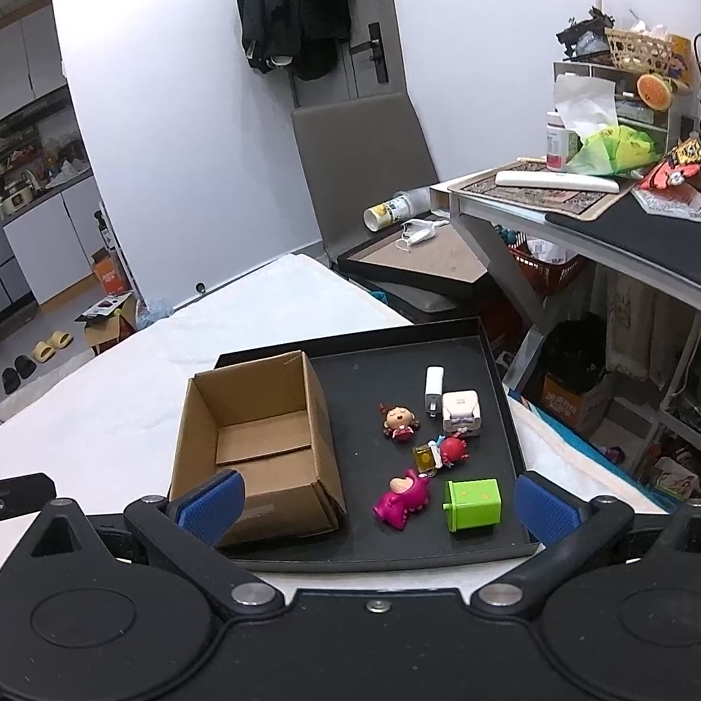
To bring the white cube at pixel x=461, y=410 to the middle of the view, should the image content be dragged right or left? left
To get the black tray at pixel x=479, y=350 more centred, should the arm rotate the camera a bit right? yes
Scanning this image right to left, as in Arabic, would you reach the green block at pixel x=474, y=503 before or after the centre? before
